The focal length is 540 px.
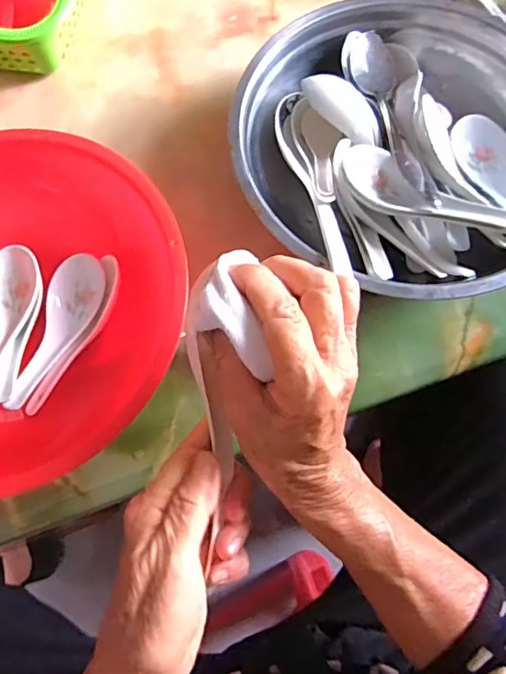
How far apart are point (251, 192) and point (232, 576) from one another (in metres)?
0.242

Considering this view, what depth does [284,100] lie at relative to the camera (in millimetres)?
440

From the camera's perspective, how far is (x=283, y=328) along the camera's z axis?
0.827ft

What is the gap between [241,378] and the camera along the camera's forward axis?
27.8cm

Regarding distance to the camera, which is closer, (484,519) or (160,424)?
(160,424)

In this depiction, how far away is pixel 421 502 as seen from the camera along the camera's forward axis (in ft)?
1.717

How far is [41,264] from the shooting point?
414mm

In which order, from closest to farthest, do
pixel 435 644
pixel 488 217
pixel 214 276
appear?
pixel 214 276 < pixel 435 644 < pixel 488 217

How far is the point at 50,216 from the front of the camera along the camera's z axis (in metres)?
0.401

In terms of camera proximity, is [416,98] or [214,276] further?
[416,98]

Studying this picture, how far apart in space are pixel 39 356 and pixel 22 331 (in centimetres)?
2.7

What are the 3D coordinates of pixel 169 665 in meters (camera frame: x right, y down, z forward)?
(-0.038, 0.142, 0.258)

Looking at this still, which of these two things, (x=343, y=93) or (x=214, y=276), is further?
(x=343, y=93)

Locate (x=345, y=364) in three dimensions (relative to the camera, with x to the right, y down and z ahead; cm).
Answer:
(4.5, 1.2, 27.1)

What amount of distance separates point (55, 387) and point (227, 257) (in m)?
0.193

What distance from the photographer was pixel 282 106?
44.1cm

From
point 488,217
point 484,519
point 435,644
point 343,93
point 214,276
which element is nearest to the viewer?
point 214,276

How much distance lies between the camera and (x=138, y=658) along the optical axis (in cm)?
25.3

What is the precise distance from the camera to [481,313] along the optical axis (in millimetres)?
429

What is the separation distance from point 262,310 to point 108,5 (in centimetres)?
42.9

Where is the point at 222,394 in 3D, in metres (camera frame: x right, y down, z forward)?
(-0.016, 0.028, 0.281)

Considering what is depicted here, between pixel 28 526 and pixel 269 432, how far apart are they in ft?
0.738

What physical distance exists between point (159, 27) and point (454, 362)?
415mm
